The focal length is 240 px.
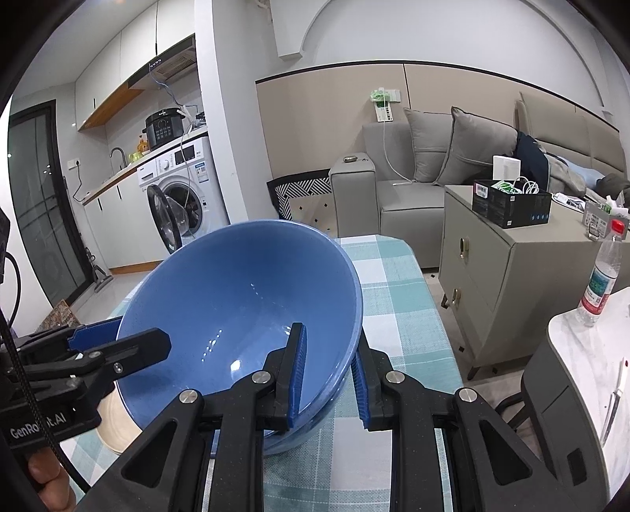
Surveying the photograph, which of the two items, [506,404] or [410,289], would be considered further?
[506,404]

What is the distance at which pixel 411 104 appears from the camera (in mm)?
1278

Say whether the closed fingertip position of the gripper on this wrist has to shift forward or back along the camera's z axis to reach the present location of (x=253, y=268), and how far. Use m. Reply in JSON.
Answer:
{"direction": "forward", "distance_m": 0.067}

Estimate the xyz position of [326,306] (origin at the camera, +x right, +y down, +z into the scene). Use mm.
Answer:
(0, 22, 160)

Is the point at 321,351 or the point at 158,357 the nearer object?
the point at 158,357

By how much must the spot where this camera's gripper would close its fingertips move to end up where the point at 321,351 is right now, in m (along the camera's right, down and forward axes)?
(-0.005, 0.017, 0.026)

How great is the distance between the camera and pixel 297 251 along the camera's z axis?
178 millimetres

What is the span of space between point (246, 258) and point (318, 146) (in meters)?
1.589

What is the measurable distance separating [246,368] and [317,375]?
71mm

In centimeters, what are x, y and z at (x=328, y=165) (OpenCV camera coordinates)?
(1.4, -75.5, 159.7)

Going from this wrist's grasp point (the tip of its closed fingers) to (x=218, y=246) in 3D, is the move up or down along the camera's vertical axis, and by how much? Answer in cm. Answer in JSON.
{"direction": "up", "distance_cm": 5.8}

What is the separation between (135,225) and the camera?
147.4cm

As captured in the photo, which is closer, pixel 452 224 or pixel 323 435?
pixel 323 435

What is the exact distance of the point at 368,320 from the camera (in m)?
0.317

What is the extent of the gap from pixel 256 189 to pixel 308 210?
486 millimetres

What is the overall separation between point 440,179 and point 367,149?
0.507 m

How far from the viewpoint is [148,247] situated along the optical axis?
1586mm

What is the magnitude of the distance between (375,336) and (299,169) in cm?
160.5

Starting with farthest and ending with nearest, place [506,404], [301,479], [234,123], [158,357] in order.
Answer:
[234,123], [506,404], [301,479], [158,357]

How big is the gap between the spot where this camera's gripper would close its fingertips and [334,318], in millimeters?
22

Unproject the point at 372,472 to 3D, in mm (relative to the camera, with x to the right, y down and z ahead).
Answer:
(39, 171, 151)

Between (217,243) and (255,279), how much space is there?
4.5 cm

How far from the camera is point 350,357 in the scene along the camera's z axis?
0.096 metres

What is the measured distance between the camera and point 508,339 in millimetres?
464

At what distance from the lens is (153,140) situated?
1092mm

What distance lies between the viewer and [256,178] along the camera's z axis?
1413 millimetres

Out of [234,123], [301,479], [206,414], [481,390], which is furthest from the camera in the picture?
[234,123]
